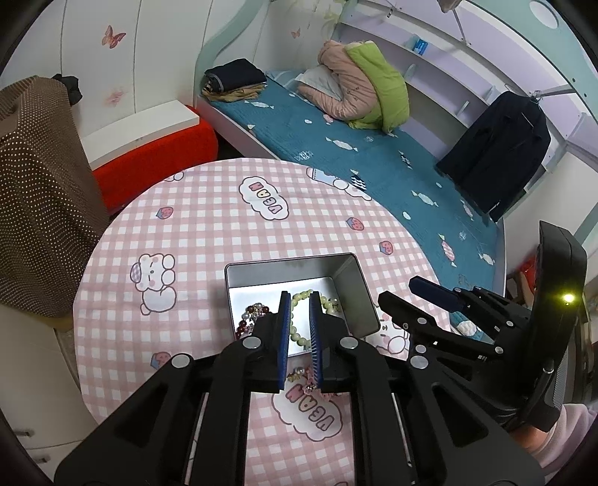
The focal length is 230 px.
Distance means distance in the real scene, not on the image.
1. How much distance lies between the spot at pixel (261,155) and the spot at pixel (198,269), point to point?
about 80.7cm
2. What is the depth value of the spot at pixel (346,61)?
about 101.5cm
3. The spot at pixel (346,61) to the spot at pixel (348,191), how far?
about 113.3cm
